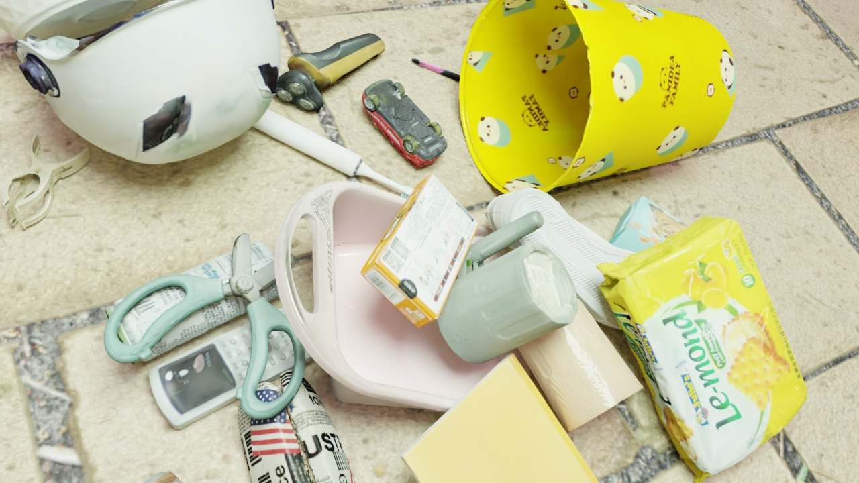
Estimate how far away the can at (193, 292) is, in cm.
55.6
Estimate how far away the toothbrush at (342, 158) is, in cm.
69.5
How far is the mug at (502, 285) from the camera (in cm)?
57.2
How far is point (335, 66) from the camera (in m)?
0.720
